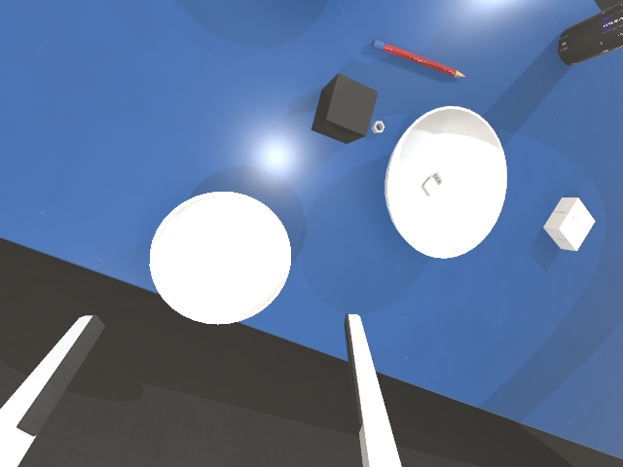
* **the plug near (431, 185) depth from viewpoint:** 36 cm
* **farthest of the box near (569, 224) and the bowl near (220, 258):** the box
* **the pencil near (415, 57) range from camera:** 34 cm
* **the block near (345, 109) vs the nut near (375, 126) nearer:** the block
